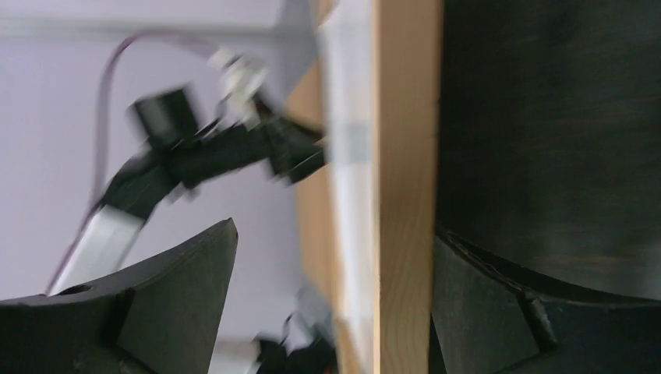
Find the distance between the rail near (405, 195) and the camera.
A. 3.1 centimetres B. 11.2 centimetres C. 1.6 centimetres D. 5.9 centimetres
B

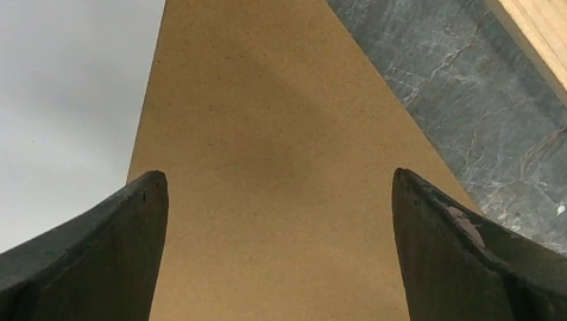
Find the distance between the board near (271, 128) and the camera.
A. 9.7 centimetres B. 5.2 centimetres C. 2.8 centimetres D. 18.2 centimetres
D

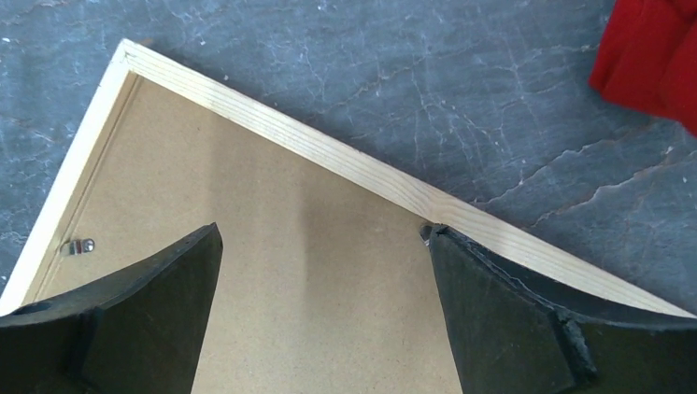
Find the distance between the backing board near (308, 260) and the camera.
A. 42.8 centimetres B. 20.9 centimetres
B

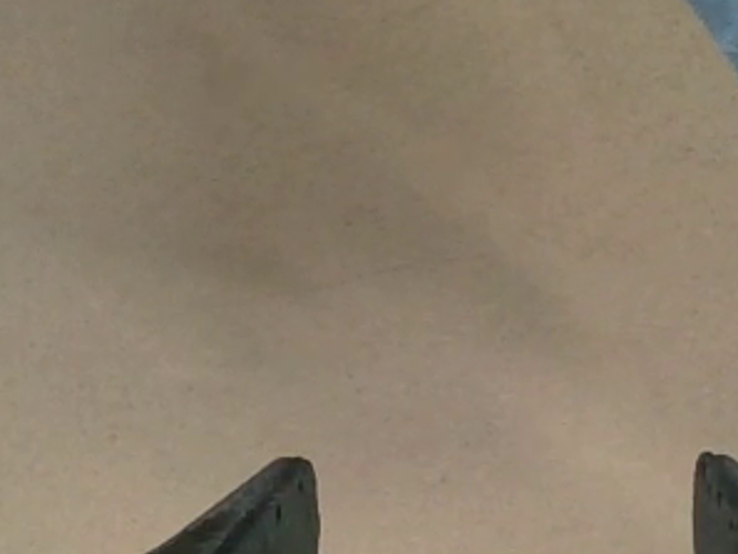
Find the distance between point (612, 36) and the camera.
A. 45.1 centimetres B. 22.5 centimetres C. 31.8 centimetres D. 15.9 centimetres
D

